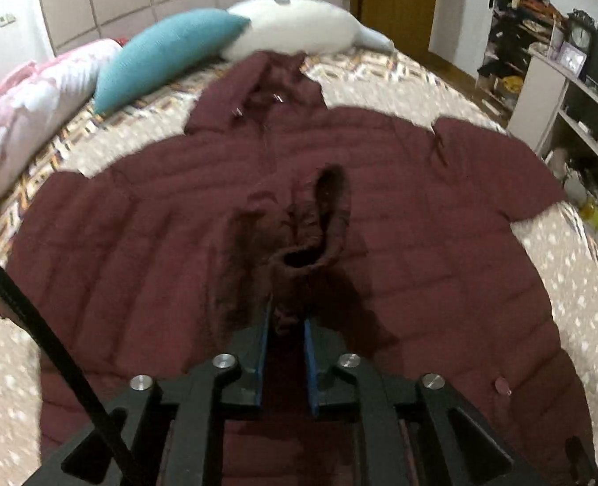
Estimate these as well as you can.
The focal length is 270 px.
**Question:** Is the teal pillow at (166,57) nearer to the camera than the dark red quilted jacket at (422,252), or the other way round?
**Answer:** the dark red quilted jacket

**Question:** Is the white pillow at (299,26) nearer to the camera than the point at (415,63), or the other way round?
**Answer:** the white pillow at (299,26)

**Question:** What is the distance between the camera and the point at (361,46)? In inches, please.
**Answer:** 25.4 in

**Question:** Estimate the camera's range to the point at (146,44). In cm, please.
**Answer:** 43.6 cm

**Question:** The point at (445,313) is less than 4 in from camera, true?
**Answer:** no

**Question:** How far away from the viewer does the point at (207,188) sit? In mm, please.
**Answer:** 266 mm

